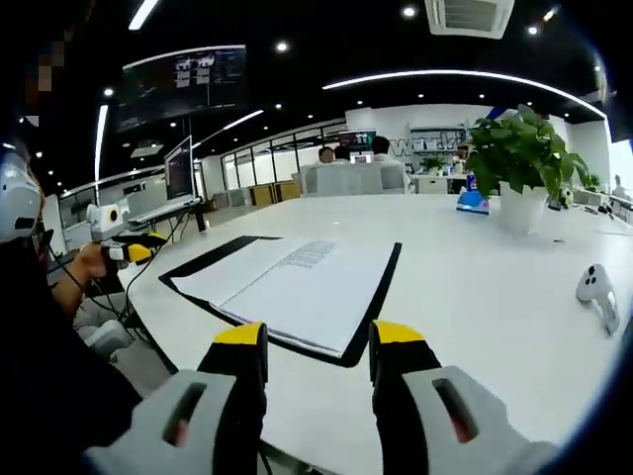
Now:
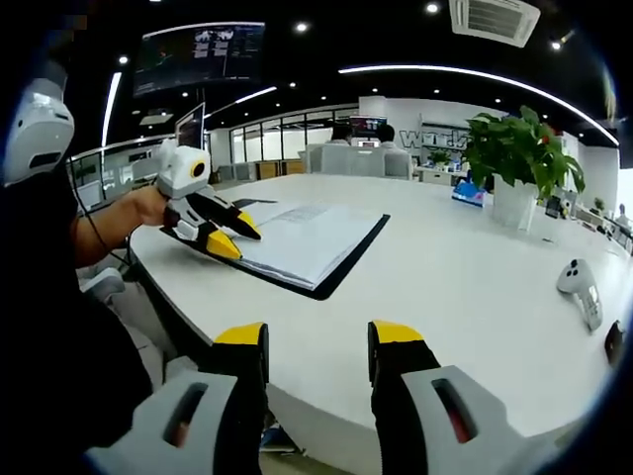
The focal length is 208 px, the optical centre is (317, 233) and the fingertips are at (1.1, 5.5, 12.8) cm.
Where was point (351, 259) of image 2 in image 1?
[374, 309]
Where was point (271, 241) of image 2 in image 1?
[282, 297]
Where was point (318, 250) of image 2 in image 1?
[339, 304]
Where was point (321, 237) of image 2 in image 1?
[337, 283]
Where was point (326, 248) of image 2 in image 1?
[348, 302]
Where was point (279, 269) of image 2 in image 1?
[299, 337]
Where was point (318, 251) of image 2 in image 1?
[339, 305]
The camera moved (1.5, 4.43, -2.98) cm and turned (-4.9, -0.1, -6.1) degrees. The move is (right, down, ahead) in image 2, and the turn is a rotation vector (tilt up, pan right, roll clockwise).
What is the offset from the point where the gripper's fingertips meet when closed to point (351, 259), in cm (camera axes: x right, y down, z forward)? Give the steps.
Match in image 1: (374, 309)
Lens distortion: too large to triangulate
Depth ≈ 27.5 cm
Right of the camera = (x - centre x) · depth / focal length = (351 - 317) · 27.5 / 208 = 4.5 cm
Down from the camera = (y - centre y) · depth / focal length = (259 - 233) · 27.5 / 208 = 3.4 cm
From the fingertips = (right, down, depth) - fingertips = (4.5, 3.4, 27.5) - (1.1, 5.5, 12.8) = (3.4, -2.1, 14.7) cm
Is that point where the fingertips would close? no
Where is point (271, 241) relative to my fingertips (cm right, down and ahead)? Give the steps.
Match in image 1: (282, 297)
Lens distortion: small
Without the rotation = (282, 297) rotated by (4.9, 0.1, 6.1) degrees = (278, 274)
Disparity in y = 274 - 241 = 33 px
Pixels from centre = 274 - 233 = 41 px
Depth = (focal length · move down - pixels from centre · move ahead) / disparity = (208 · 4.43 - 41 · (-2.98)) / 33 = (921.44 - (-122.18)) / 33 = 1043.62 / 33 = 31.6 cm
Right of the camera = (x - centre x) · depth / focal length = (271 - 317) · 31.6 / 208 = -7.0 cm
Down from the camera = (y - centre y) · depth / focal length = (241 - 233) · 31.6 / 208 = 1.2 cm
From the fingertips = (right, down, depth) - fingertips = (-7.0, 1.2, 31.6) - (1.1, 5.5, 12.8) = (-8.1, -4.3, 18.8) cm
Is that point where the fingertips would close? no
